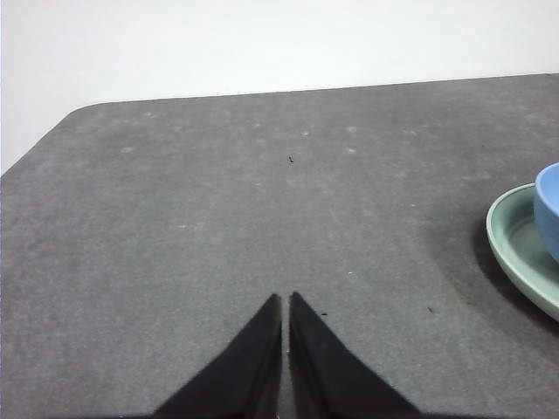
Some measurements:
Input: What's the camera's distance to pixel column 250, row 189?
Output: 16.3 inches
Input: distance from pixel column 164, row 114 to pixel column 87, row 70?
Output: 6.0 inches
Input: how far apart pixel column 484, row 216 and pixel column 40, row 141
Output: 21.9 inches
